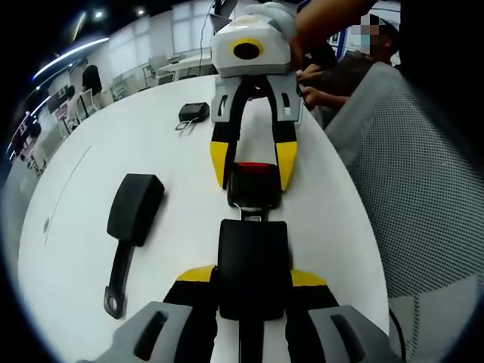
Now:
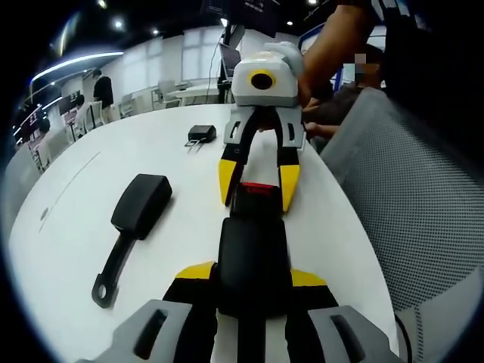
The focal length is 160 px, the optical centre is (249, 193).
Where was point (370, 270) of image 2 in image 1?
[371, 267]
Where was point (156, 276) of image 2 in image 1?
[159, 282]
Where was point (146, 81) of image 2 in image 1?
[136, 60]
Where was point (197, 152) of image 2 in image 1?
[190, 133]
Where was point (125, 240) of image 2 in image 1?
[124, 249]
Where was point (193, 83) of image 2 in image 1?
[186, 55]
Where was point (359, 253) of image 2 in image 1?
[362, 249]
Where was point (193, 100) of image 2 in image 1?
[188, 71]
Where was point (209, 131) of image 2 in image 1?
[201, 110]
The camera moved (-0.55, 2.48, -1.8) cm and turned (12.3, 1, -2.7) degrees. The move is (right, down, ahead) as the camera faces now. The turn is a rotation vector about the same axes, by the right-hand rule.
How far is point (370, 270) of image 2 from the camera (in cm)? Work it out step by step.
Match in image 1: (371, 267)
Lens distortion: too large to triangulate
Estimated depth ≈ 11.3 cm
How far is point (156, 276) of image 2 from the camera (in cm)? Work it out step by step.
Match in image 1: (159, 282)
Lens distortion: too large to triangulate
Estimated depth ≈ 10.6 cm
